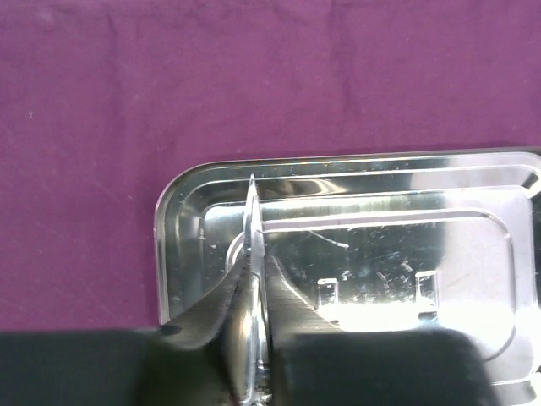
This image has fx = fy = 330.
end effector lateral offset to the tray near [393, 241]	Right 77mm
